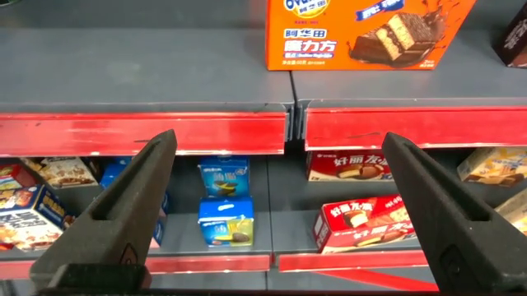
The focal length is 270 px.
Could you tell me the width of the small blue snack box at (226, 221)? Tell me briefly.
It measures about 0.097 metres.
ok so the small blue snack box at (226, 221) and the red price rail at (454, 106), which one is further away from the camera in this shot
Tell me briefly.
It would be the small blue snack box.
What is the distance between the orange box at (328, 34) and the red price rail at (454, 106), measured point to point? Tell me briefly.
0.134 metres
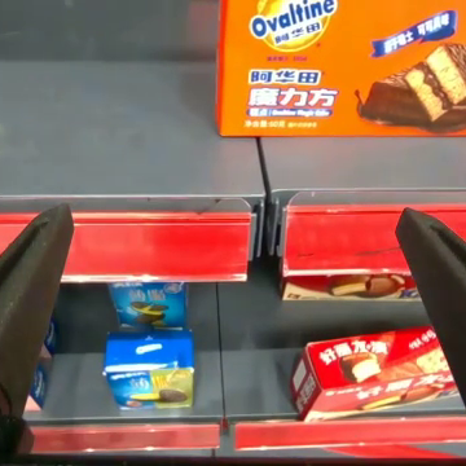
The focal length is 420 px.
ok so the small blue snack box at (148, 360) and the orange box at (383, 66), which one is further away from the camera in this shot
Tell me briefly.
It would be the small blue snack box.
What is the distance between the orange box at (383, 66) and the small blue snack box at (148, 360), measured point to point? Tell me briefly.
0.368 metres
